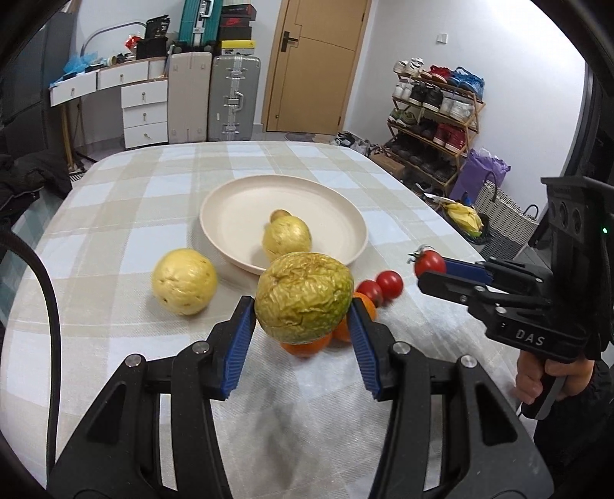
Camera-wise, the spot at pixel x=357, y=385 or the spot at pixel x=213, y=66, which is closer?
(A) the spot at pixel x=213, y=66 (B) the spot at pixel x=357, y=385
(B)
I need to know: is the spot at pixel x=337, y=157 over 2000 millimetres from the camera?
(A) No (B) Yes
(A)
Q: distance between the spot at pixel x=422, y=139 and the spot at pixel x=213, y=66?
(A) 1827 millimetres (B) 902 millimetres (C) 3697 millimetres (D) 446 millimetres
(A)
